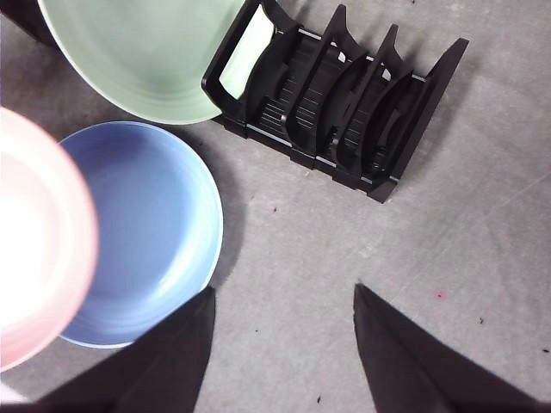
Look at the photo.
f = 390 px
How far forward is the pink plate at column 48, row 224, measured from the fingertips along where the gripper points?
approximately 7.1 in

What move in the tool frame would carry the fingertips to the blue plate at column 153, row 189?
4.8 in left / 1.9 in down / 9.6 in forward

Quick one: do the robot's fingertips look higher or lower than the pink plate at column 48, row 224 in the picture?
lower

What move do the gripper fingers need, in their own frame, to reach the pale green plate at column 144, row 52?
4.4 in left / 2.9 in up / 9.2 in forward

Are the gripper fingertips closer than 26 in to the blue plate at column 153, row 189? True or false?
true

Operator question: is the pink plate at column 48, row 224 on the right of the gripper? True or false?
false

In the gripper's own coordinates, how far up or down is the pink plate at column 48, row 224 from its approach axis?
2.1 in down

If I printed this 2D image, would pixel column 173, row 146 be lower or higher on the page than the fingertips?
higher

